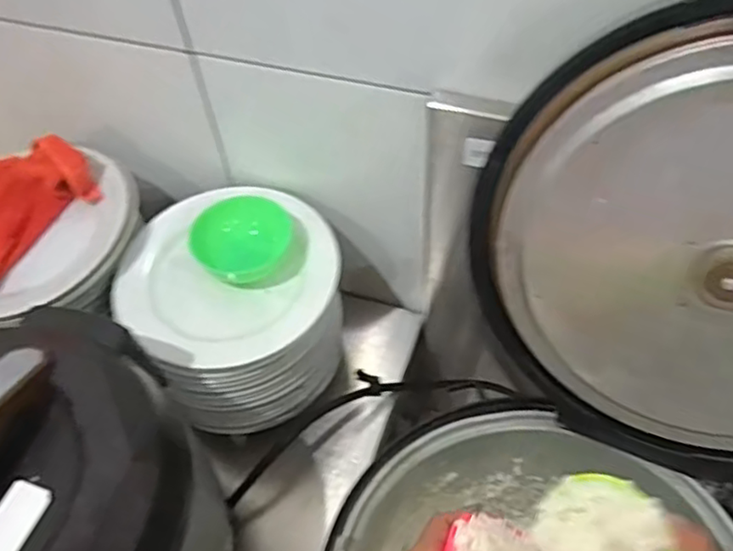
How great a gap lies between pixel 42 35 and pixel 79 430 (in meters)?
0.49

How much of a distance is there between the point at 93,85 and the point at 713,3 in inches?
25.44

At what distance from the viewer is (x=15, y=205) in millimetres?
692

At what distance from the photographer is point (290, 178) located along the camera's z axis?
2.610ft

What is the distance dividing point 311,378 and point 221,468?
0.14 metres

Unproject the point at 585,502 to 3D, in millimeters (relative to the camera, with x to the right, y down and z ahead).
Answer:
(142, 147, 419)

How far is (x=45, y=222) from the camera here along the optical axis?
0.70 metres

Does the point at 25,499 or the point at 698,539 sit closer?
the point at 698,539

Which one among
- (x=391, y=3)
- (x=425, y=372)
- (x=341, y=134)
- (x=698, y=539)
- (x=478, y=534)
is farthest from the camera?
(x=425, y=372)

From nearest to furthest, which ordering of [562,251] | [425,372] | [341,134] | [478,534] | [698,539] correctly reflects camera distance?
[698,539]
[478,534]
[562,251]
[341,134]
[425,372]

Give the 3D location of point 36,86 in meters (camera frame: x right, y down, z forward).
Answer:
(-0.385, -0.219, 0.787)

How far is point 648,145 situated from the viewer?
0.45m

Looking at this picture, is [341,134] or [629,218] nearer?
[629,218]

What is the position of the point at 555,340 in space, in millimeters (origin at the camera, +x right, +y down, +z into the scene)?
(156, 54, 542)

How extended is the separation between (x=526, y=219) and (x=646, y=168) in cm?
9.3

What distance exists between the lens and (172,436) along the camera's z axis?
19.58 inches

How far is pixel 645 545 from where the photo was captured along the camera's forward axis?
0.39 m

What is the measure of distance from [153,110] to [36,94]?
0.445ft

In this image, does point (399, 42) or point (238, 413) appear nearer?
point (399, 42)

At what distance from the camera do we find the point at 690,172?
44.5 centimetres

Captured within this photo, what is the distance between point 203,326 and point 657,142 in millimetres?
444

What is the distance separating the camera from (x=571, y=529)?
40.6cm

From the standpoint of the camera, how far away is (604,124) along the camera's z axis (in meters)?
0.44
